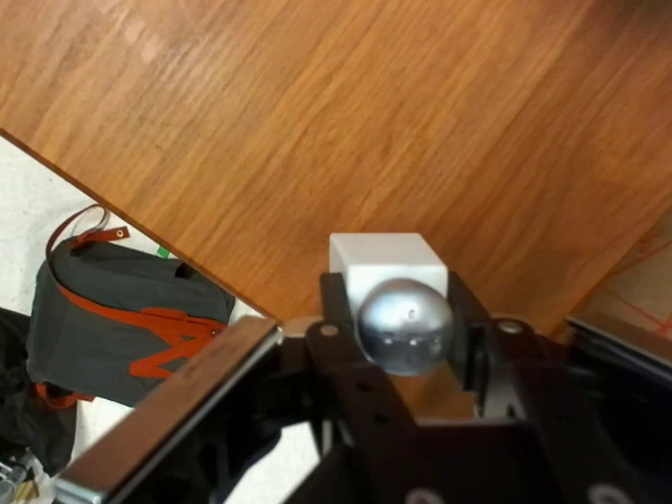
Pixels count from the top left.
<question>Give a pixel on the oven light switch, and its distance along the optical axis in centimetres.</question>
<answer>I don't see the oven light switch anywhere in the frame.</answer>
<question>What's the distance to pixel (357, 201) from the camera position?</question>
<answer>Approximately 23.0 cm</answer>
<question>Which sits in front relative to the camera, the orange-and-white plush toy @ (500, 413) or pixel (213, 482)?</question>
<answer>The camera can't see the orange-and-white plush toy from here.</answer>
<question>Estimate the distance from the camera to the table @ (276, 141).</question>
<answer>Approximately 22.1 cm</answer>
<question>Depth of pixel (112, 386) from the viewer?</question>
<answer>Approximately 94.3 cm</answer>
